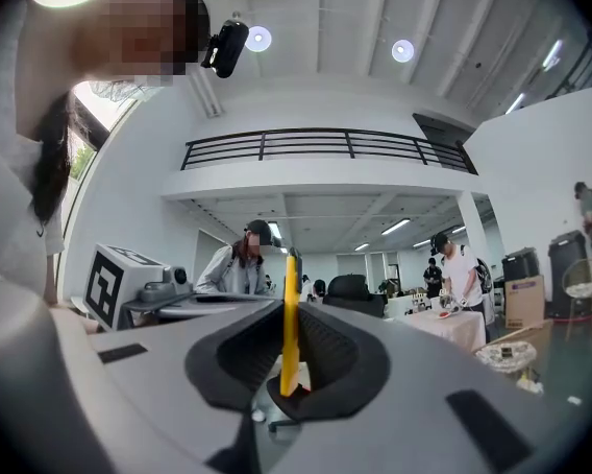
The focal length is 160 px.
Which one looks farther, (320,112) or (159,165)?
(320,112)

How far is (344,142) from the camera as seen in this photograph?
2.496 meters

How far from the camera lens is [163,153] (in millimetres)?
2028

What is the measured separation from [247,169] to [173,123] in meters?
1.938

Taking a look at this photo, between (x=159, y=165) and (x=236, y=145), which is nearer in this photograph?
(x=159, y=165)

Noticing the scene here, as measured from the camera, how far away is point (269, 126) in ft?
8.796

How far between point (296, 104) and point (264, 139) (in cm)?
134.8

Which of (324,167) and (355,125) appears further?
(355,125)

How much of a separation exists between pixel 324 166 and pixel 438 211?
11.503 ft

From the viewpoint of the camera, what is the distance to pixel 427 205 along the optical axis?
3117 millimetres

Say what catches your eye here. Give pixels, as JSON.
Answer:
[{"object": "utility knife", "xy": [289, 322]}]

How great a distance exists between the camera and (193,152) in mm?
2623

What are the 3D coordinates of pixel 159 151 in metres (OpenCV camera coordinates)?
(-2.299, -1.385, 1.946)

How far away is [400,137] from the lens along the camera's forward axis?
2519 millimetres

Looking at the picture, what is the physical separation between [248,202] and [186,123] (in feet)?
7.228

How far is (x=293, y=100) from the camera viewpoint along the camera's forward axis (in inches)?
113.02

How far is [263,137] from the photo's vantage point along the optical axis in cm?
251.1

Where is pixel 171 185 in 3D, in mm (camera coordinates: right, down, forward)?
(-2104, -838, 2175)
